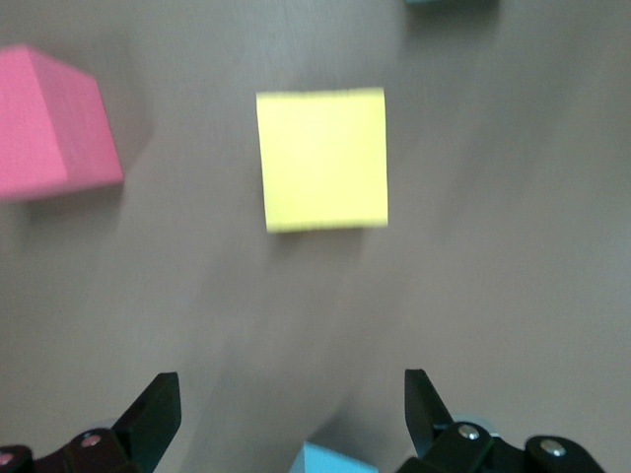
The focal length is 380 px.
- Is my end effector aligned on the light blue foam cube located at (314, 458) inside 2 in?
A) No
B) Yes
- A
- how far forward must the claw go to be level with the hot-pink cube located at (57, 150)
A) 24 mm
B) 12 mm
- A
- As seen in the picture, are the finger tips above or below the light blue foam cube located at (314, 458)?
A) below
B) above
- B
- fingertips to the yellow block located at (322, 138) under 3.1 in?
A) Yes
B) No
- B
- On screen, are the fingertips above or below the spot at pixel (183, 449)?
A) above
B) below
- A
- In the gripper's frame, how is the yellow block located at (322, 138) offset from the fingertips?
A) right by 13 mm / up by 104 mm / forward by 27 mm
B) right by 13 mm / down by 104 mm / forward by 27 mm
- A
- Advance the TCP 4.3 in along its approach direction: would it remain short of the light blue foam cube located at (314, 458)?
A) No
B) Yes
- A
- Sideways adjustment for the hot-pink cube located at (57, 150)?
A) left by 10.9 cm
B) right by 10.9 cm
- A
